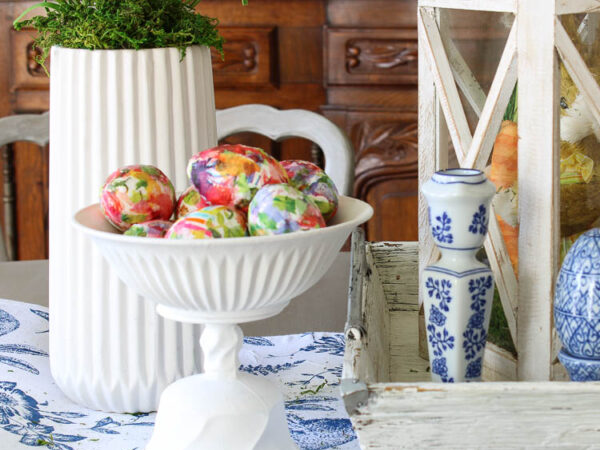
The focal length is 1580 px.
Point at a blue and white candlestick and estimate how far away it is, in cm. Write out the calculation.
Position in the image: (457, 274)
Edge pixels: (455, 380), (459, 168)
Size in pixels = √((459 − 455)² + (380 − 168)²) = 212 px
Physical size ≈ 13.7 cm
Depth = focal length × physical size / size in pixels = 1580 × 13.7 / 212 = 102.1 cm
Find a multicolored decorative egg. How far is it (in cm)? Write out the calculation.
Position in the image: (233, 174)
Edge pixels: (189, 176), (285, 171)
Size in pixels = √((285 − 189)² + (176 − 171)²) = 96 px
Physical size ≈ 5.9 cm
Depth = focal length × physical size / size in pixels = 1580 × 5.9 / 96 = 97.1 cm
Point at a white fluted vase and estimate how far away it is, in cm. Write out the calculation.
Position in the image: (82, 160)
Edge pixels: (106, 409), (130, 52)
Size in pixels = √((130 − 106)² + (409 − 52)²) = 358 px
Physical size ≈ 25.0 cm
Depth = focal length × physical size / size in pixels = 1580 × 25.0 / 358 = 110.3 cm
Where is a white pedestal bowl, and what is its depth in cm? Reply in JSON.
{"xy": [222, 401], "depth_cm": 97.5}
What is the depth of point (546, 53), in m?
1.01
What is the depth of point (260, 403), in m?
0.98
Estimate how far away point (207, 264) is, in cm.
91.1
